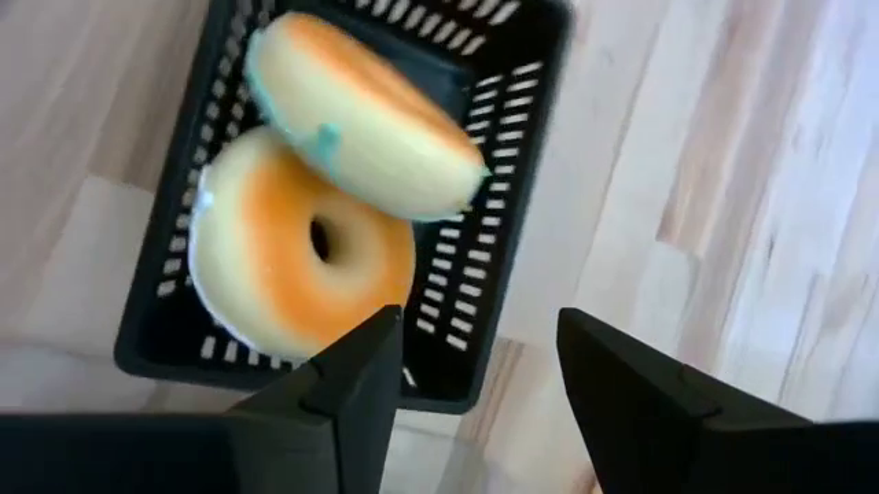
A grasp on the donut seen at (377,137) requires a jaw opening of about 3.8 centimetres.
Taking its longest dimension, the donut seen at (377,137) measures about 7.3 centimetres.
Seen from the camera, the black basket lies at a depth of 19.3 centimetres.
The depth of the donut seen at (377,137) is 11.6 centimetres.
